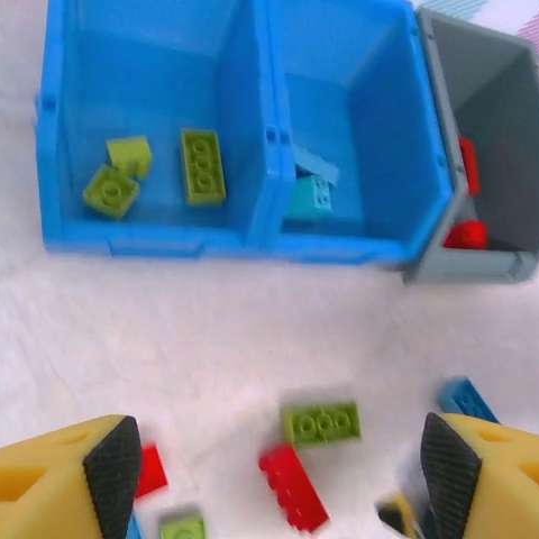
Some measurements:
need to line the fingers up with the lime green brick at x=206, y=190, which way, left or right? left
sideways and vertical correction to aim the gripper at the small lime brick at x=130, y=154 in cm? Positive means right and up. [-11.7, 0.3]
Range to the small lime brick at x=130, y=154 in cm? 34.9
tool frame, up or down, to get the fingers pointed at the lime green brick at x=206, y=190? down
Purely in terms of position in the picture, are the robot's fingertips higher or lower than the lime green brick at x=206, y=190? lower
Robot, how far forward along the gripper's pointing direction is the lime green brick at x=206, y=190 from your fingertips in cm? 30.4
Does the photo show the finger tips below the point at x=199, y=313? yes
